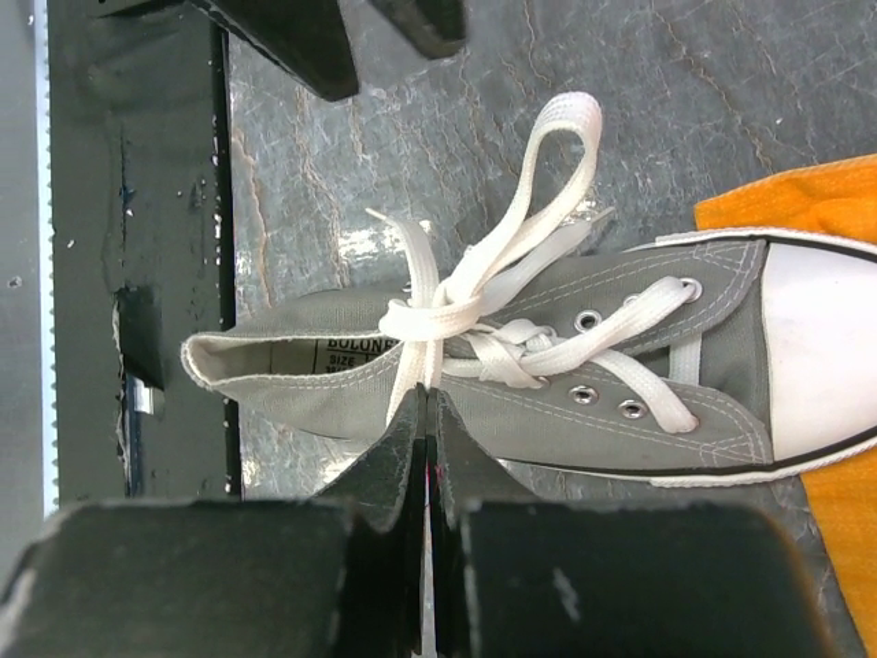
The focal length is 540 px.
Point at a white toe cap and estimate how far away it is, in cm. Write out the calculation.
Location: (817, 291)
Endpoints: (819, 250), (819, 448)
Apparent size = 448 - 250 = 198 px
Actual size ≈ 6.3 cm
Distance = focal length * actual size / apparent size = 540 * 6.3 / 198 = 17.2 cm
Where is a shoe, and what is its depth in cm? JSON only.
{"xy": [692, 359], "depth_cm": 17.3}
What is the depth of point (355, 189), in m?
0.26
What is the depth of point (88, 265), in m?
0.30
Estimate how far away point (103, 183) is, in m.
0.30
